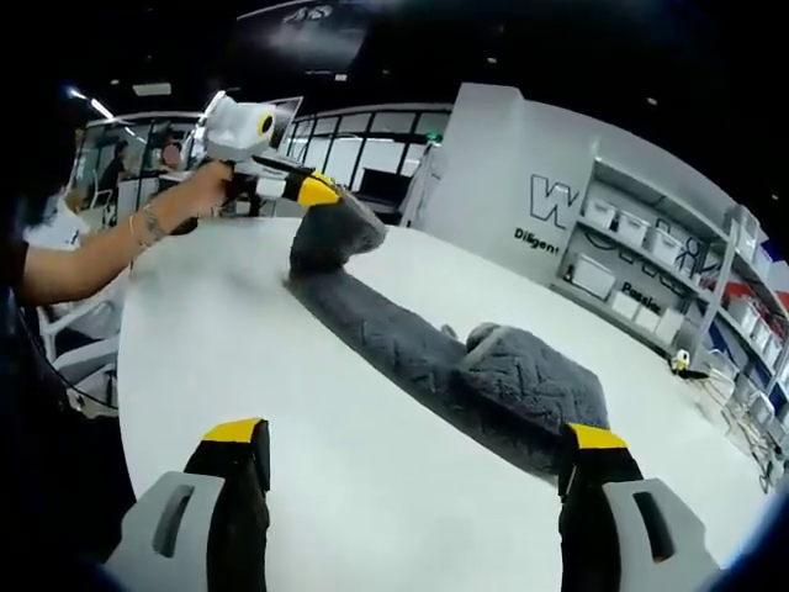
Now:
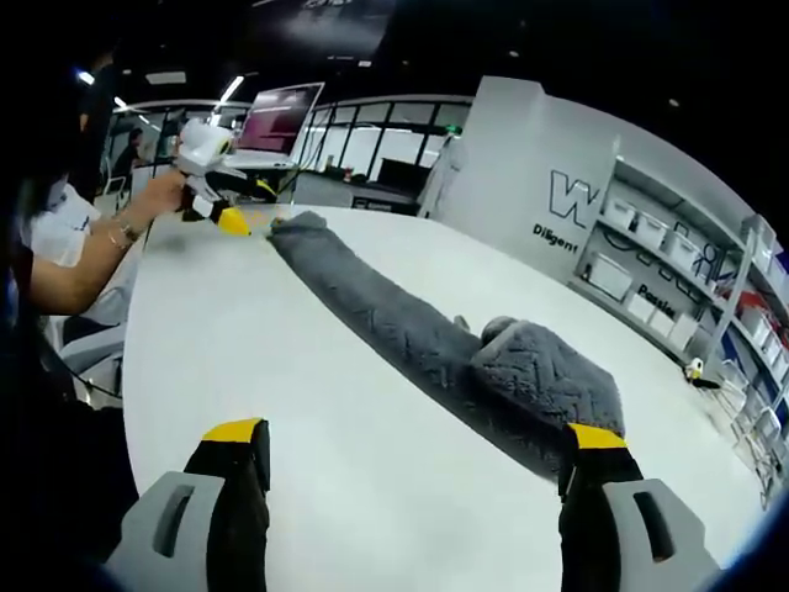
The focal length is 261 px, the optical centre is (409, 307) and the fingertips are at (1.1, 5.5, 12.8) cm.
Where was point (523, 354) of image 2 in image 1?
[506, 358]
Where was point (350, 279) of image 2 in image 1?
[339, 292]
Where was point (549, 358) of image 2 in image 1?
[532, 361]
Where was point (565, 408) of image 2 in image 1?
[549, 408]
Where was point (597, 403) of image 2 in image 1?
[580, 402]
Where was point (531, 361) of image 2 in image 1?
[515, 365]
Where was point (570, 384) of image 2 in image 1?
[553, 385]
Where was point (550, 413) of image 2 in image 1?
[535, 414]
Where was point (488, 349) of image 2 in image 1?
[473, 355]
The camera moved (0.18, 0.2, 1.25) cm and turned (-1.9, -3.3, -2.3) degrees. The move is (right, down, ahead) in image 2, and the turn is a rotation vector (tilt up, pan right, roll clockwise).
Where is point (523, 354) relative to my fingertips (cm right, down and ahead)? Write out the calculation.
Same point in image 1: (506, 358)
Lens distortion: small
With the camera's turn undone = (506, 358) rotated by (1.9, 3.3, 2.3) degrees = (521, 354)
Shift in x = 521 - 523 = -2 px, too small to triangulate
Depth ~ 18.7 cm
Right of the camera ~ 8.9 cm
Down from the camera ~ 3.7 cm
Offset = (right, down, depth) - fingertips = (8.9, 3.7, 18.7) - (1.1, 5.5, 12.8) = (7.8, -1.8, 5.9) cm
Between the fingers? no
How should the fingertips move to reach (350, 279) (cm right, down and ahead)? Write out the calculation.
Same point in image 1: (339, 292)
Lens distortion: small
With the camera's turn undone = (339, 292) rotated by (1.9, 3.3, 2.3) degrees = (356, 281)
Shift in x = 356 - 350 = 6 px, too small to triangulate
Depth ~ 30.7 cm
Right of the camera = (x - centre x) * depth / focal length = (350 - 409) * 30.7 / 261 = -6.9 cm
Down from the camera = (y - centre y) * depth / focal length = (279 - 307) * 30.7 / 261 = -3.3 cm
Offset = (right, down, depth) - fingertips = (-6.9, -3.3, 30.7) - (1.1, 5.5, 12.8) = (-8.0, -8.8, 17.9) cm
Between the fingers? no
